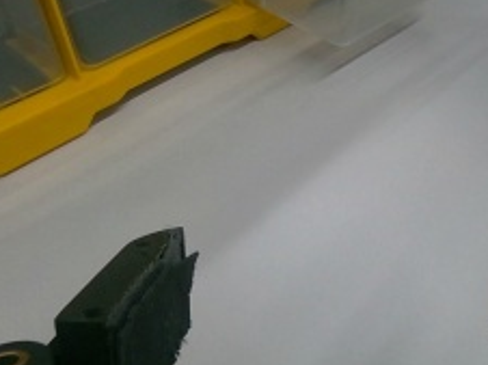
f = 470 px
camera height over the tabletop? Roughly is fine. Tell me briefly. The lens's height over the tabletop is 168 millimeters.
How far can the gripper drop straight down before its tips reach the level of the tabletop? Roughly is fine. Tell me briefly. The tool tip's height over the tabletop is 79 millimeters.
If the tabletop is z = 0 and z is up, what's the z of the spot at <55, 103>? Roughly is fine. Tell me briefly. Measured up from the tabletop, the spot at <55, 103> is at 24 millimeters.
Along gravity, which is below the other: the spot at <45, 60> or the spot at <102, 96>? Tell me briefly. Of the spot at <45, 60> and the spot at <102, 96>, the spot at <102, 96> is lower.
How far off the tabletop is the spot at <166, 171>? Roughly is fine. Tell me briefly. The spot at <166, 171> is 0 millimeters above the tabletop.
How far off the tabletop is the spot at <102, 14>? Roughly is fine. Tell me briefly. Measured up from the tabletop, the spot at <102, 14> is at 52 millimeters.
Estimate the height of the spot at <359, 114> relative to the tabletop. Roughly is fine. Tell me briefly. The spot at <359, 114> is 0 millimeters above the tabletop.
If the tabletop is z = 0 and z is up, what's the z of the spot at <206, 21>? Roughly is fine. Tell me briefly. Measured up from the tabletop, the spot at <206, 21> is at 28 millimeters.
